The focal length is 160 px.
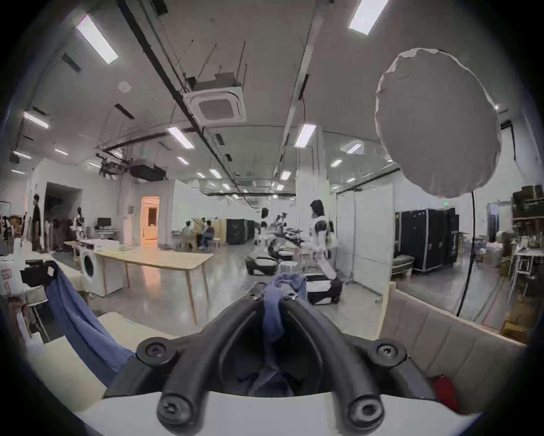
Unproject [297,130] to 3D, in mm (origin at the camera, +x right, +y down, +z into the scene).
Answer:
(1035, -3651, 6004)

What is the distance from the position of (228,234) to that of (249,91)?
616.3 cm

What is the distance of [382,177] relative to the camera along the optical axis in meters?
7.113

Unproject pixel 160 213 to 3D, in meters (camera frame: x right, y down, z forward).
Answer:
(-4.945, -0.214, 6.007)

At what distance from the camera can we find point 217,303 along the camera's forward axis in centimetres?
214.9

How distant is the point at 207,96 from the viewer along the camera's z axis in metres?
2.036

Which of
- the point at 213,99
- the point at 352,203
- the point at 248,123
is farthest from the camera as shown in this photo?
the point at 248,123

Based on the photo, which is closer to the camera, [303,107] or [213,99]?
[213,99]

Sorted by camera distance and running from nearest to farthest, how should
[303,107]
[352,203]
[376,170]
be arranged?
[352,203] → [303,107] → [376,170]

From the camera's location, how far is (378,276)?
213.7 cm

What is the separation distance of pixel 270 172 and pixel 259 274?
254.57 inches

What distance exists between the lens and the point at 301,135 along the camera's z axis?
12.120 ft

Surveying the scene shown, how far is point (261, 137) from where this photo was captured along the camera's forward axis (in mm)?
6730

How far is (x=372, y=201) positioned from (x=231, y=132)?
6219 mm

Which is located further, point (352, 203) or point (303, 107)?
point (303, 107)

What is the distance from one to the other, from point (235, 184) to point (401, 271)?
7.943 m

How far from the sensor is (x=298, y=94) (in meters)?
3.084

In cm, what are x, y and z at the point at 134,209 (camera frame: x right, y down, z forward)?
(-652.7, -43.0, 577.3)

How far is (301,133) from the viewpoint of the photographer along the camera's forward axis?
3.593 m

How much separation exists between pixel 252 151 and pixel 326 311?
26.062 ft

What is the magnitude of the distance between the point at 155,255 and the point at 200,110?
2.575 m

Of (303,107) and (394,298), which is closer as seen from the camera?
(394,298)

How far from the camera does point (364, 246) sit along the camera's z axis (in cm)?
258.5
